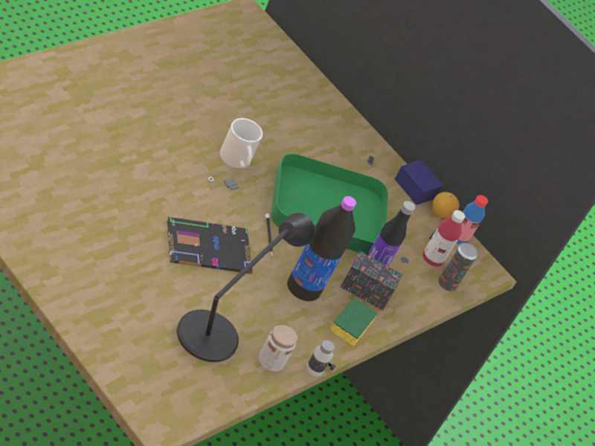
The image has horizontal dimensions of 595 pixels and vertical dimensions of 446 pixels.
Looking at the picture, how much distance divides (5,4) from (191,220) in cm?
199.9

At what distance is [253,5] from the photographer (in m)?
4.497

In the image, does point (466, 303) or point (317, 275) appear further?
point (466, 303)

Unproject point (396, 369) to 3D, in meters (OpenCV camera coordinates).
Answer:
(0.295, 0.436, 4.695)

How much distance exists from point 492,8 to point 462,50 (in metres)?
0.161

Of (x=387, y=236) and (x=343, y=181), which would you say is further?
(x=343, y=181)

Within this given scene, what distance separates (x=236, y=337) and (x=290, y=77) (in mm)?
990

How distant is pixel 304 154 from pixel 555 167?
651mm

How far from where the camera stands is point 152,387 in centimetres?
345.3

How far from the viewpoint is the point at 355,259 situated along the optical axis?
3821 mm

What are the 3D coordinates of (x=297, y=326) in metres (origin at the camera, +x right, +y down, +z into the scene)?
(-0.001, 0.244, 3.720)

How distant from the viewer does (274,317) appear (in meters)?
3.716

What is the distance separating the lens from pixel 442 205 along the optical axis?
4.111 meters

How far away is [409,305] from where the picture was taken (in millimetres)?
3895

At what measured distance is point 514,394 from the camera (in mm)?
5073

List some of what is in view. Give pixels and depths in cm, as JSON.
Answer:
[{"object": "bottle", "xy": [392, 236], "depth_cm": 382.6}, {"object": "box", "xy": [371, 280], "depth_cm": 380.5}]

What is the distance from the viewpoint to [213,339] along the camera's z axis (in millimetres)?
3582

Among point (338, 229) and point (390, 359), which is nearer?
point (338, 229)
